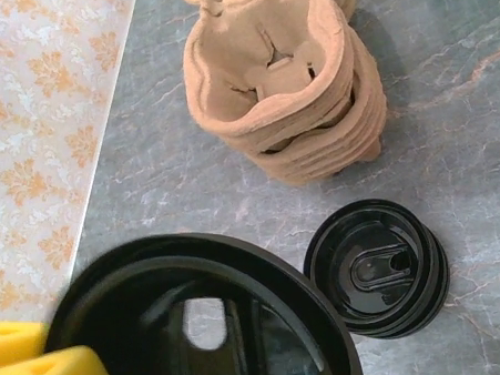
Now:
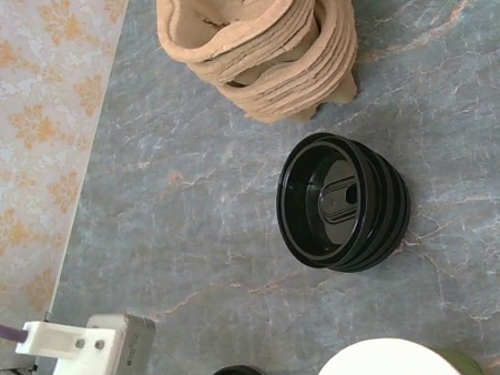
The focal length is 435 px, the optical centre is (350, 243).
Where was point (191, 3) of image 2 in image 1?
[219, 73]
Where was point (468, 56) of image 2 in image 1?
[494, 114]
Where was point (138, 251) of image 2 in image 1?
hidden
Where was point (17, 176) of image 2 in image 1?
[6, 236]
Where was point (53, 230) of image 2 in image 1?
[45, 288]
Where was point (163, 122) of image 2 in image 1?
[168, 177]
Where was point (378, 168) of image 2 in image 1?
[421, 235]
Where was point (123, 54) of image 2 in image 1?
[120, 107]
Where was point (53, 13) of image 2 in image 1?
[44, 66]
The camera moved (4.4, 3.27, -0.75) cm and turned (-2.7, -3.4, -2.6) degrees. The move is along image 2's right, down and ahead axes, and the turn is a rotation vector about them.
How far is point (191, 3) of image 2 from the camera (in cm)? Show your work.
In image 1: (219, 73)
Lens distortion: small
With the camera's turn undone = (219, 73) rotated by (2.7, 3.4, 2.6) degrees = (253, 47)
Shift in x = 253 - 191 = 62 px
Pixels from centre = 253 - 350 = -97 px
Depth = (focal length * move right - pixels from centre * move ahead) / shift = (435 * 4.4 - (-97) * (-0.75)) / 62 = (1914 - 72.75) / 62 = 1841.25 / 62 = 29.7 cm
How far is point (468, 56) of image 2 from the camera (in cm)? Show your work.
In image 1: (494, 114)
Lens distortion: small
With the camera's turn undone = (494, 114) rotated by (2.7, 3.4, 2.6) degrees = (532, 96)
Shift in x = 532 - 468 = 64 px
Pixels from centre = 532 - 350 = 182 px
Depth = (focal length * move right - pixels from centre * move ahead) / shift = (435 * 4.4 - 182 * (-0.75)) / 64 = (1914 - (-136.5)) / 64 = 2050.5 / 64 = 32.0 cm
